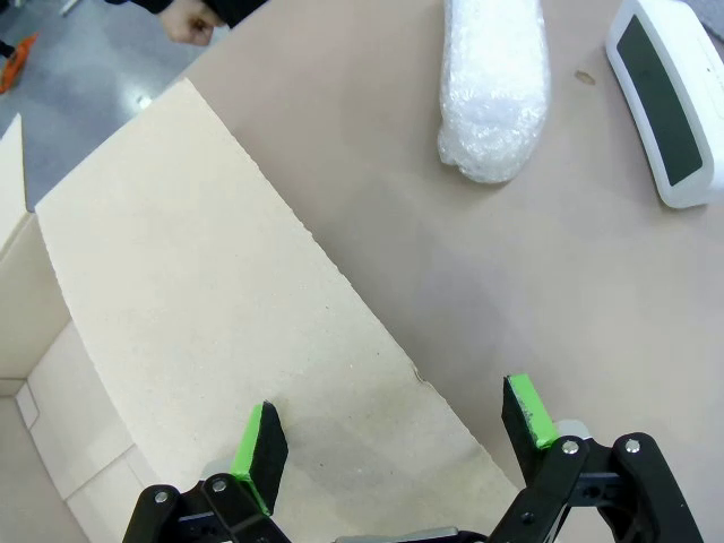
How far is the box @ (171, 284) from where the picture was taken? [cm] 15.4
Quick one: depth of the point at (561, 136)? [cm] 23.8
How far back from the lens is the point at (597, 490)? [cm] 8.2
